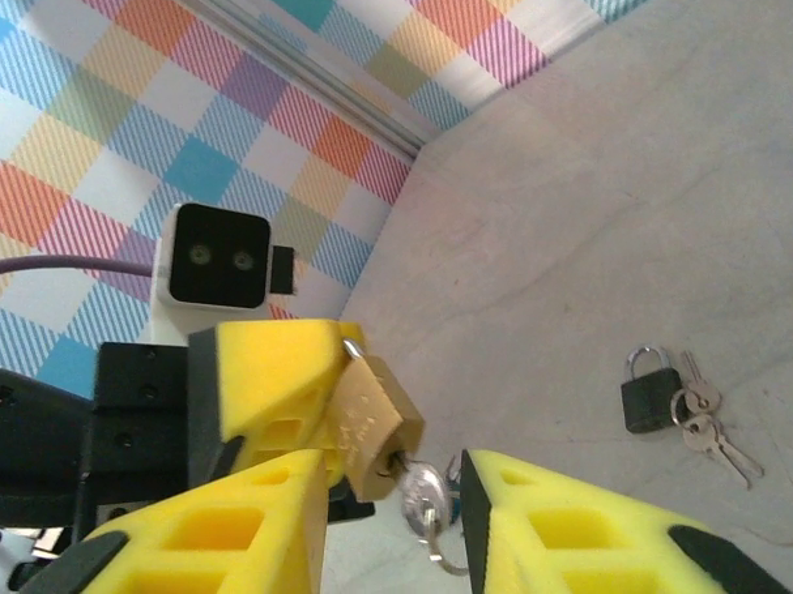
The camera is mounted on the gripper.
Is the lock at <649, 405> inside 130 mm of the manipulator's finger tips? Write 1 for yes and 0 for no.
0
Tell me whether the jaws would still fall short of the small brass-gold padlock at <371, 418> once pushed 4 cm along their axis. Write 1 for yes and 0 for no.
0
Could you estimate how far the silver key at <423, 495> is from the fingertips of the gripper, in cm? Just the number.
1.5
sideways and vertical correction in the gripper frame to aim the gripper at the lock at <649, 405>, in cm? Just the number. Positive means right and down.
[13.9, 10.6]
